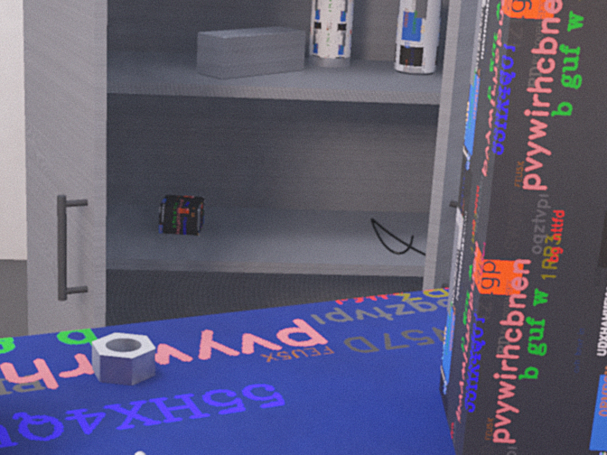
- what depth is the nut near x=123, y=358 at
Give it in cm. Format: JSON
- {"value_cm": 49.6}
- Could you check which is nearer to the camera, point x=452, y=178 or point x=495, y=376? Format: JSON
- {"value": "point x=495, y=376"}
- Work out how far point x=49, y=362 is from the camera's viewpoint. Give it in cm. Format: JSON
- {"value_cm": 51.8}
